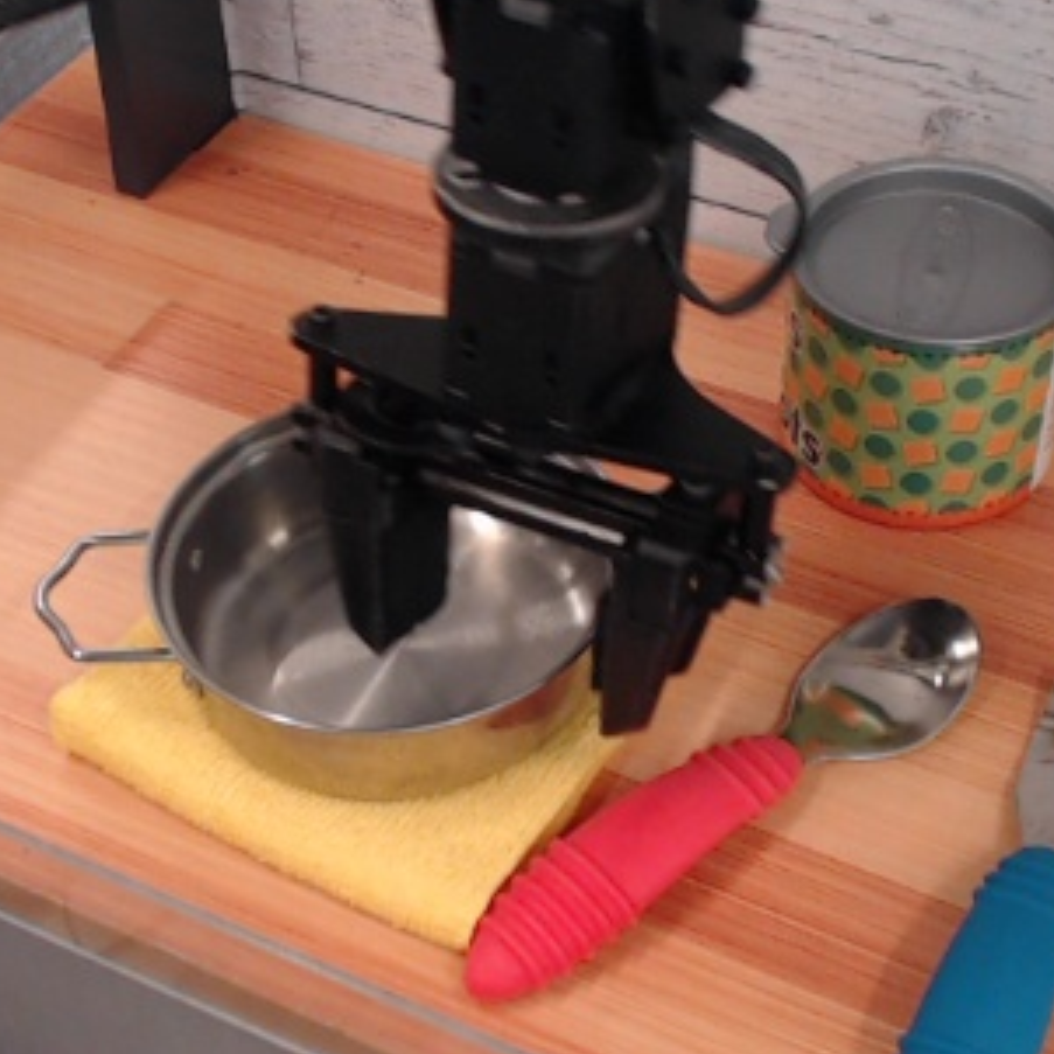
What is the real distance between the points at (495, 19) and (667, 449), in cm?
8.3
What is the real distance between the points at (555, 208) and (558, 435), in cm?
4.5
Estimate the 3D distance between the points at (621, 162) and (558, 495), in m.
0.069
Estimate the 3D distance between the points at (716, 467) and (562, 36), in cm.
8.3
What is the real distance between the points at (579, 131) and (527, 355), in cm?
4.6
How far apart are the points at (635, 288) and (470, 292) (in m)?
0.031
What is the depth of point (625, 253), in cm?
37.4
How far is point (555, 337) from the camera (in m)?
0.372
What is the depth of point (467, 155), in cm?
36.0
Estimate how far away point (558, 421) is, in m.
0.382
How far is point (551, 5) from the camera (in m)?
0.340
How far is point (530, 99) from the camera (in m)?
0.348
